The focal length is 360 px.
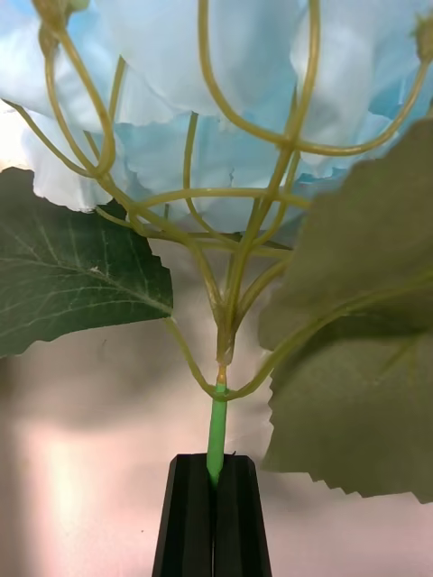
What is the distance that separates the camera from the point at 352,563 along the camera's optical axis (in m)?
0.109

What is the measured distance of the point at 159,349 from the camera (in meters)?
0.120

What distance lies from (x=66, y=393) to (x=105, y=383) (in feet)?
0.047

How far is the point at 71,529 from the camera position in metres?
0.115

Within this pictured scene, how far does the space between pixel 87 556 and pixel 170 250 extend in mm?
104

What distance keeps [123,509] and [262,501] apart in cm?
4.6

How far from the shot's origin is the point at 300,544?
0.361 ft

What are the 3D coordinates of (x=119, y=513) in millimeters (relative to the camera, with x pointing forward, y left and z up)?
(115, 31, -74)

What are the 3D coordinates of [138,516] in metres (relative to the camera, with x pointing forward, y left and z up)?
(0.114, 0.025, -0.074)

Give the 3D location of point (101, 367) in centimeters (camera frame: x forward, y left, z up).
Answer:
(12.1, 3.9, -2.7)

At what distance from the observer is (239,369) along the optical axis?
0.118 meters

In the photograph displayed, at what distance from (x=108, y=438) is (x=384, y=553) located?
3.70 inches

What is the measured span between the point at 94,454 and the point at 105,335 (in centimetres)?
4.0

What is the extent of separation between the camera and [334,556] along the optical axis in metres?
0.109

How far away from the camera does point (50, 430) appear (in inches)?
4.70

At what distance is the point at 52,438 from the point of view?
0.119 m

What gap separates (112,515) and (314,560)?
0.066 metres

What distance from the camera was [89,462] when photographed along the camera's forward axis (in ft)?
0.385
